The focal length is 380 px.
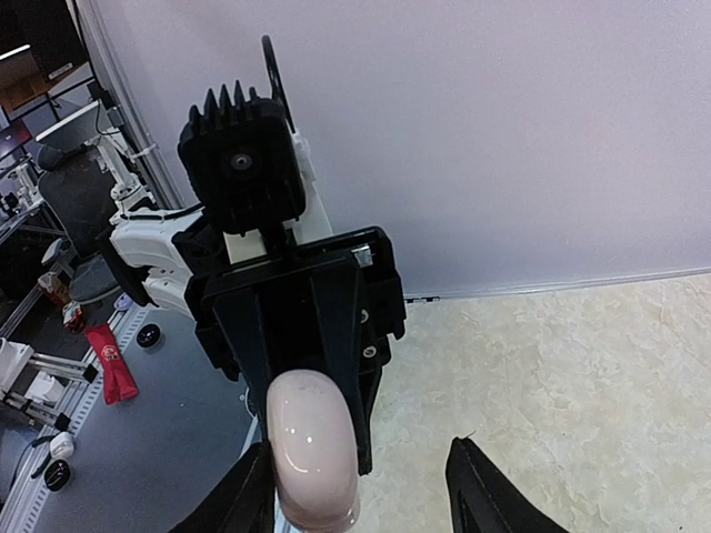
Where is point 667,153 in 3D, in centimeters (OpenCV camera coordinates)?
(41.0, -14.7, 37.1)

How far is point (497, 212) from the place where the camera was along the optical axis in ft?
1.58

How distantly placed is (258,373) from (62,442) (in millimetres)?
595

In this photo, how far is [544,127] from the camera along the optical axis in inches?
15.58

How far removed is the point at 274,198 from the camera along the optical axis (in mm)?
135

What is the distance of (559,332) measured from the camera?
43.3 cm

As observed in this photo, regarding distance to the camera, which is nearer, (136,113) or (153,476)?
(153,476)

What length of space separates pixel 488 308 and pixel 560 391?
15.8cm

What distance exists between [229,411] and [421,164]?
40.8 cm

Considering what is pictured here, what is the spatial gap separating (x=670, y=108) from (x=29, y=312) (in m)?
3.81

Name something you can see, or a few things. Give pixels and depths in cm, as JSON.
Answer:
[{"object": "case", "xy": [314, 444], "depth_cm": 8.4}]

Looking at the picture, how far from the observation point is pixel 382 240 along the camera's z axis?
0.18 metres

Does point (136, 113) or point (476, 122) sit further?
point (136, 113)

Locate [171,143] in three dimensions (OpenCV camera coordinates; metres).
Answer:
(-0.276, -0.180, 0.499)

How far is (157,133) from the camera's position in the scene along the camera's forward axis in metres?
0.49

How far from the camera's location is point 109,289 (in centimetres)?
153.9

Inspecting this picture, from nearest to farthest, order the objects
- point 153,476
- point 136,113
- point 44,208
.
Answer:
point 153,476 < point 136,113 < point 44,208

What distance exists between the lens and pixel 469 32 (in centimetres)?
34.5
